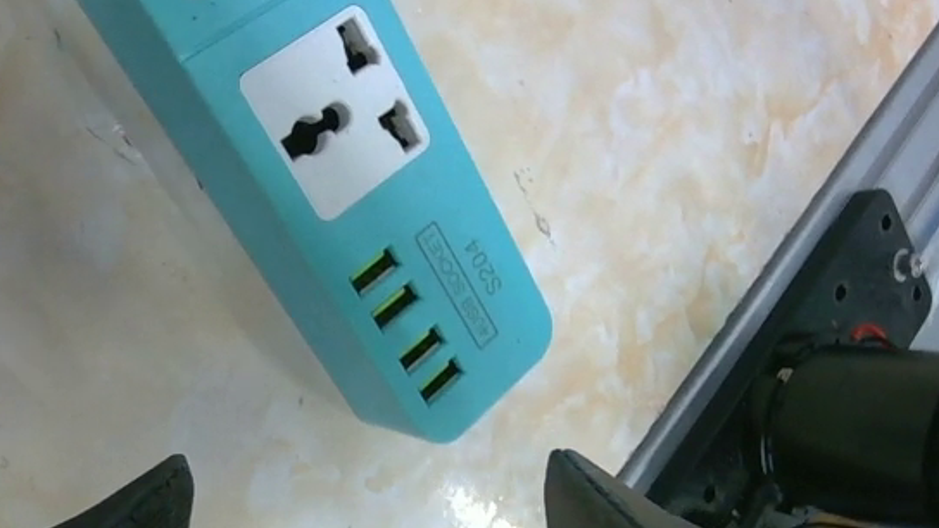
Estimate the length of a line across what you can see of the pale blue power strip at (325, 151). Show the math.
Actual size: about 5.6 cm
Edges: (225, 218), (430, 82)
Size in the image = sqrt((430 - 225)^2 + (218 - 82)^2) = 246 px
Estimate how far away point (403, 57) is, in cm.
16.2
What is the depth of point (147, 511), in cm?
11.5
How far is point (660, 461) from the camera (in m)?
0.262
